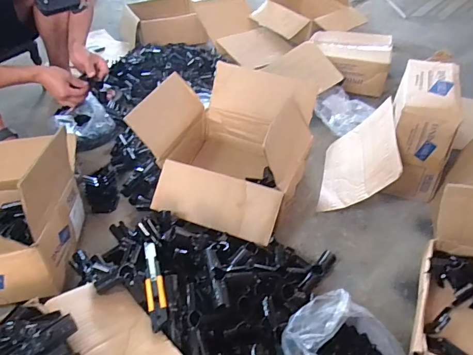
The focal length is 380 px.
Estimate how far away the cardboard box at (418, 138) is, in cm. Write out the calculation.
Opposite edges: (433, 58), (419, 200)
Actual size ≈ 40.4 cm
Size in pixels = √((433 − 419)² + (200 − 58)²) = 143 px
Depth = focal length × actual size ÷ size in pixels = 380 × 40.4 ÷ 143 = 107.4 cm
